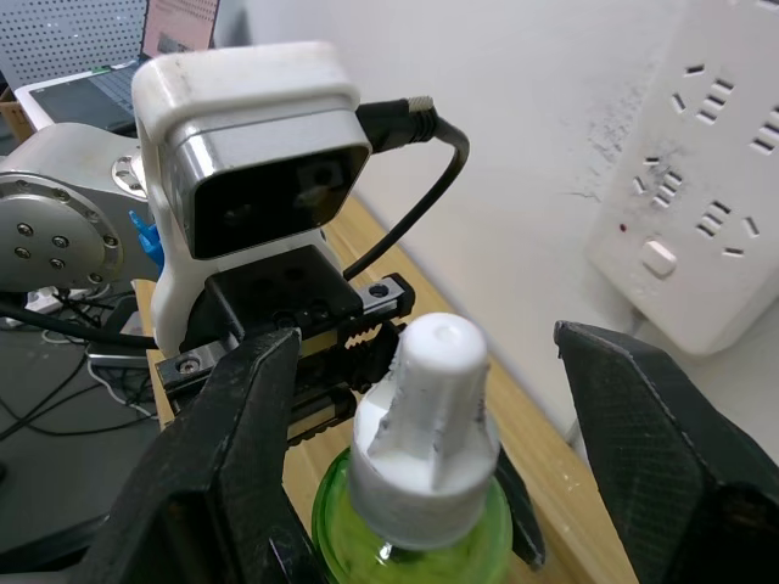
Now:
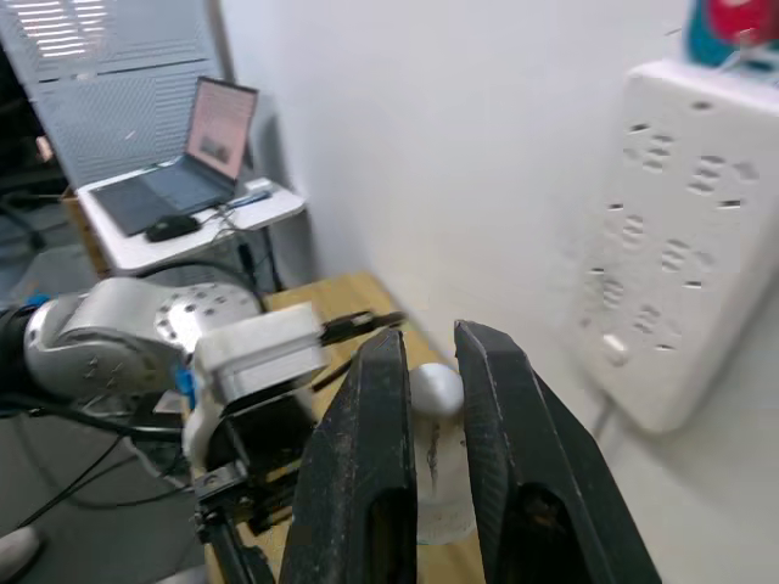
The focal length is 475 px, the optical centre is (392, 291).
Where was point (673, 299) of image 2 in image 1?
[758, 189]
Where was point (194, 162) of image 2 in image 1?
hidden
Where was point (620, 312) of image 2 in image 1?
[675, 211]
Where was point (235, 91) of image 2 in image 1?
out of view
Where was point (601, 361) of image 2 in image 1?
[638, 274]
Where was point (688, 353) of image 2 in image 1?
[767, 256]
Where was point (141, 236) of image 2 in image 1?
hidden
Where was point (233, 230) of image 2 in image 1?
hidden
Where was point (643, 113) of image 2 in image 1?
out of view
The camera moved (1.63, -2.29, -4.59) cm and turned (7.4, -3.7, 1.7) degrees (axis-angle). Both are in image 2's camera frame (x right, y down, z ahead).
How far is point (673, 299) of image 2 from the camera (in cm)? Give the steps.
Match in image 1: (758, 189)
Lens distortion: small
With the camera's turn undone = (758, 189) rotated by (-7.4, 3.7, -1.7) degrees = (798, 237)
Disparity in x = 798 - 673 = 125 px
Pixels from centre = 798 - 392 = 406 px
Depth = (focal length * move right - pixels from centre * move ahead) / disparity = (475 * 1.63 - 406 * (-4.59)) / 125 = (774.25 - (-1863.54)) / 125 = 2637.79 / 125 = 21.1 cm
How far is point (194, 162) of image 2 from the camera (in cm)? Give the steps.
Match in image 1: hidden, so can't triangulate
Depth by eye ≈ 101.7 cm
